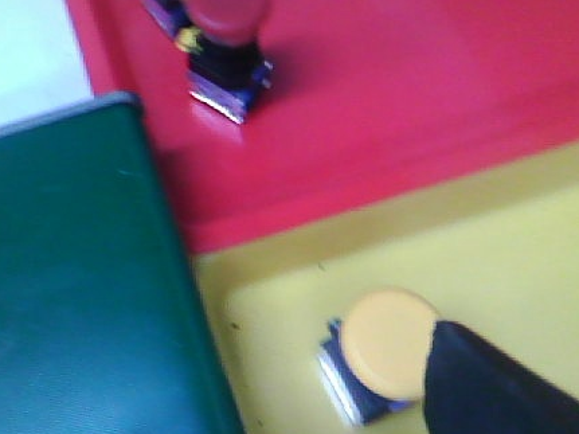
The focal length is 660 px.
What lateral and vertical jog brings the TCP onto the line toward the red plastic tray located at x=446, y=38?
Answer:
0.140 m to the right and 0.025 m up
How far ahead of the fingertips is the red plastic tray, measured along the gripper's pointing direction?
Answer:
0.282 m
